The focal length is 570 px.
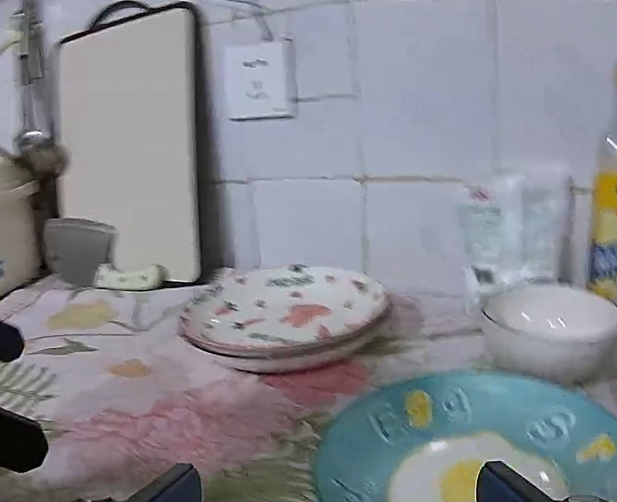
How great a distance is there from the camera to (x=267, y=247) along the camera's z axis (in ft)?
2.409

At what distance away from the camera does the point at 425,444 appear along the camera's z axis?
0.362 m

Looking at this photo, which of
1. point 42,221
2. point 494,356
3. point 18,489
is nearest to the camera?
point 18,489

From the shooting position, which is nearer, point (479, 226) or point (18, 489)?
point (18, 489)

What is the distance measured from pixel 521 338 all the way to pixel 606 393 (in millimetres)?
99

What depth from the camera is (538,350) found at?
390 mm

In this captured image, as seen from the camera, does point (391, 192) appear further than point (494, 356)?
Yes

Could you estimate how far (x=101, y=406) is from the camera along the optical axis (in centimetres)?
46.0

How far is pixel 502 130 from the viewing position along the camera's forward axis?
1.841 ft

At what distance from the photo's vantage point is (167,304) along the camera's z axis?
2.227 feet

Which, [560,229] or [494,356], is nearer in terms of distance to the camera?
[494,356]

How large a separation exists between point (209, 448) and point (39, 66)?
70.8 cm

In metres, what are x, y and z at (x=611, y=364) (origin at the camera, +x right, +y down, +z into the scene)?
(0.265, 0.092, 0.445)

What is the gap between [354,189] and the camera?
658mm

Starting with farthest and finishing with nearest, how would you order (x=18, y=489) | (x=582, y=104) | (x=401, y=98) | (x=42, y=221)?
(x=42, y=221), (x=401, y=98), (x=582, y=104), (x=18, y=489)

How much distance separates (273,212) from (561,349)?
0.421m

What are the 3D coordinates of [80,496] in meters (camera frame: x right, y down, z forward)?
(-0.159, 0.161, 0.345)

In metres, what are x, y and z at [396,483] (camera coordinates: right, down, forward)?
(0.053, 0.140, 0.326)

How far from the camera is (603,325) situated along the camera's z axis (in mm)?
429

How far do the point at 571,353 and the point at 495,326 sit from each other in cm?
6.2

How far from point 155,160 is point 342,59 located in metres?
0.273

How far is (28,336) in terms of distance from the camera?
632 millimetres

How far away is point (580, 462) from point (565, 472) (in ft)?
0.039
